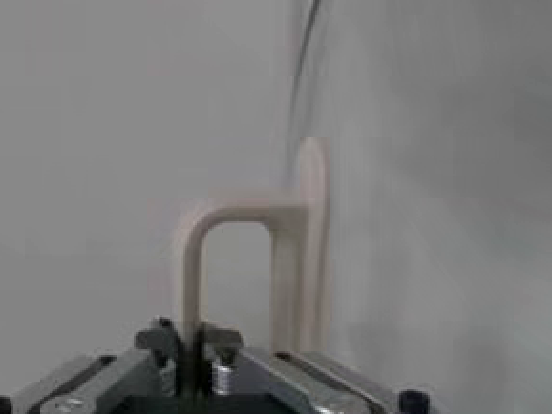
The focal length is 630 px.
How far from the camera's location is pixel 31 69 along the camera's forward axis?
455mm

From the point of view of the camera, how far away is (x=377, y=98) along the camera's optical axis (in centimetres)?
35.8

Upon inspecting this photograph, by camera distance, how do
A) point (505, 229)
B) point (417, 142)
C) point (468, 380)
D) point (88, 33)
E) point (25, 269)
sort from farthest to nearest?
1. point (25, 269)
2. point (88, 33)
3. point (417, 142)
4. point (468, 380)
5. point (505, 229)

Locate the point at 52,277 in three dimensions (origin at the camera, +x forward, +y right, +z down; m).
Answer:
(0.501, -0.186, 0.059)

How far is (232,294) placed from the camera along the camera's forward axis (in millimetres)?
541

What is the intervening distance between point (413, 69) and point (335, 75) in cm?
11.0

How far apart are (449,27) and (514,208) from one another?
3.29 inches

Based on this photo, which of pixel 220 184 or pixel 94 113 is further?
pixel 220 184

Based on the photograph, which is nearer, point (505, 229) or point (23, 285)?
point (505, 229)

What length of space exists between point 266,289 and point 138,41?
23.3cm

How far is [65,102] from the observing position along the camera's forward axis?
0.468 metres

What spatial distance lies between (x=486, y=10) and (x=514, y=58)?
0.026 metres

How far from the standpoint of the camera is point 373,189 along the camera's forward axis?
373 mm

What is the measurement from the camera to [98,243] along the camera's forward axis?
503mm

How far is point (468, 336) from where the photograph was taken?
0.284 m

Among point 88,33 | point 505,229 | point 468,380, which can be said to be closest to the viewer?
point 505,229

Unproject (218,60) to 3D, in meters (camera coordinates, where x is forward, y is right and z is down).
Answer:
(0.486, -0.045, -0.114)

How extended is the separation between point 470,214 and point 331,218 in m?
0.171

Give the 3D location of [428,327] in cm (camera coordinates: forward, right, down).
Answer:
(31.9, 7.0, 5.7)

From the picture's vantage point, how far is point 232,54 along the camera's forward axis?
48.8 cm

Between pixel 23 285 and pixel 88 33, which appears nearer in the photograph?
pixel 88 33

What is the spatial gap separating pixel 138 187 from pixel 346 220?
176 mm

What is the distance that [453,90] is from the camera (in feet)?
0.932
